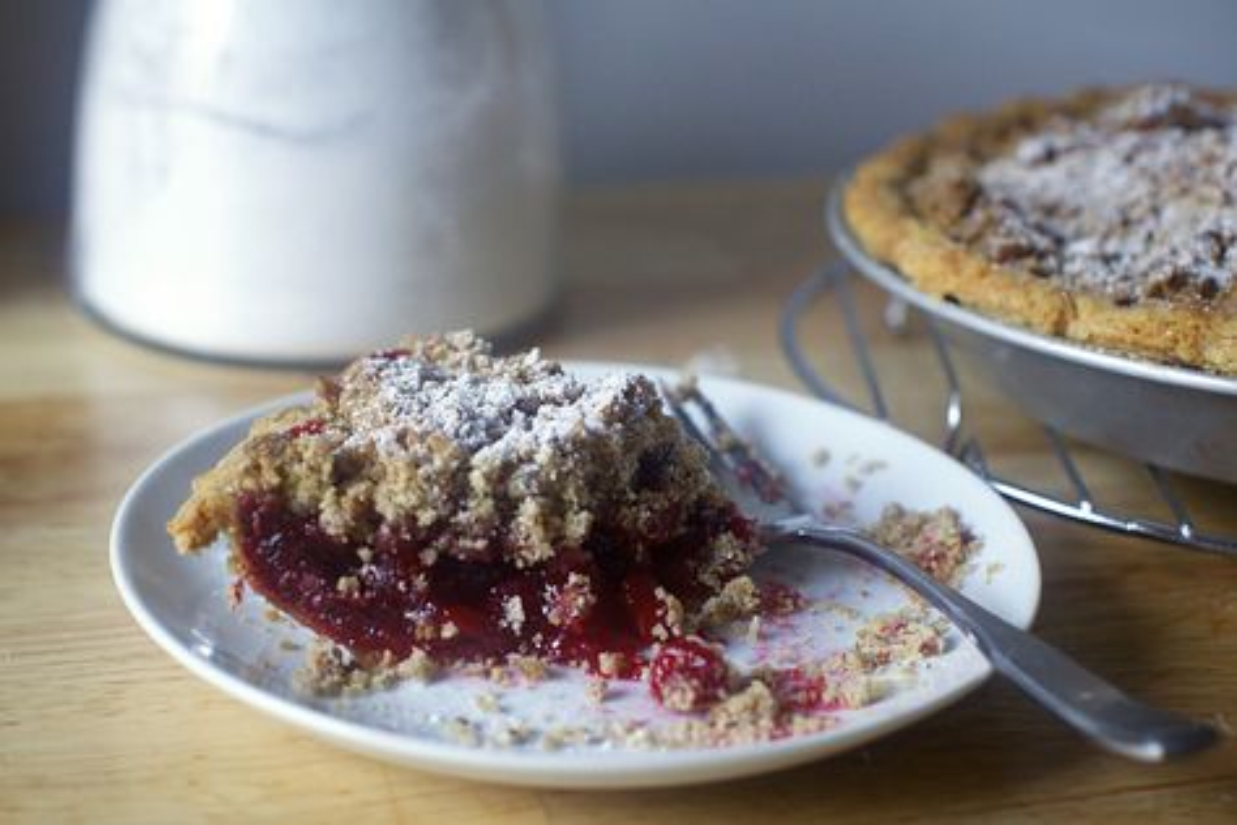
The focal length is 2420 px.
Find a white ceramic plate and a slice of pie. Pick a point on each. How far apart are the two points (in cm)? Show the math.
White ceramic plate: pixel (559, 700), depth ~ 47.5 cm
Slice of pie: pixel (473, 513), depth ~ 48.9 cm
Gap across the image ~ 4.0 cm
Depth gap = 48.9 - 47.5 = 1.4 cm
Straight-line distance = sqrt(gap across the image**2 + depth gap**2) = sqrt(4.0**2 + 1.4**2) = 4.2 cm
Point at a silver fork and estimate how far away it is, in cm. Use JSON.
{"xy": [977, 622], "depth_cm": 47.2}
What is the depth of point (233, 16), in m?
0.625
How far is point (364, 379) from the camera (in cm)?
52.7
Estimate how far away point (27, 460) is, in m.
0.612
